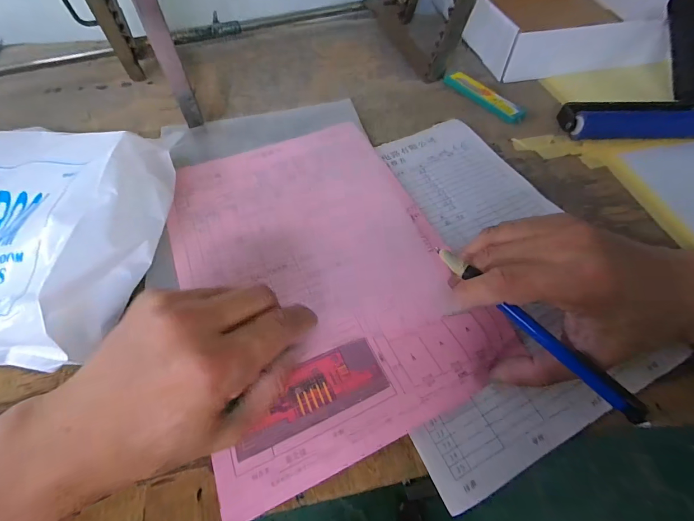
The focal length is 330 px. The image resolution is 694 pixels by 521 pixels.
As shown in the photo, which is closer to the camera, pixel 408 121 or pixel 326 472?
pixel 326 472

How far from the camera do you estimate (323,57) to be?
0.455 meters

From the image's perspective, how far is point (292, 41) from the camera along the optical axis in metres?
0.474

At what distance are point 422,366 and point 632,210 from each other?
0.828ft

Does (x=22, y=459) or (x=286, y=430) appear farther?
(x=286, y=430)

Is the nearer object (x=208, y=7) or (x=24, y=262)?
(x=24, y=262)

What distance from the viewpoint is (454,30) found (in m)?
0.361

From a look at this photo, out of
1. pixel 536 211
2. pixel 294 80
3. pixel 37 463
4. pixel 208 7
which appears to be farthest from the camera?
pixel 208 7

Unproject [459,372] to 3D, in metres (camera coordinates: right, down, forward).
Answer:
(0.072, 0.072, 0.211)

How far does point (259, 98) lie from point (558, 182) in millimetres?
347

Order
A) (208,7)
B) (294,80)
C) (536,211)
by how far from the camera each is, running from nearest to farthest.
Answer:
(536,211), (294,80), (208,7)

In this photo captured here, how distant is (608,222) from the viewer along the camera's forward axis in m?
0.295

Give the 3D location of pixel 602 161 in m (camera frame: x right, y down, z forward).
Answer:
(0.267, -0.103, 0.343)

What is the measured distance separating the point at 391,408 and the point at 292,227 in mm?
165

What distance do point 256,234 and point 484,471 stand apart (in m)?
0.234

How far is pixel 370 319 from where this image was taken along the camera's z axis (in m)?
0.235

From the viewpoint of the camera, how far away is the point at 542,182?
1.061ft

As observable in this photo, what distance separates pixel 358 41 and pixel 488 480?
0.534 m

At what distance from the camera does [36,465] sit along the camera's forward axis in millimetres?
140

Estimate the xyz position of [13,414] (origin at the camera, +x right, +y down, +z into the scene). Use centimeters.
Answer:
(-15.5, 7.1, 15.3)

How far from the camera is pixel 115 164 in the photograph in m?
0.231

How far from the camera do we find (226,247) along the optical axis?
0.280 meters

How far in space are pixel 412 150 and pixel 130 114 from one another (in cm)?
32.6
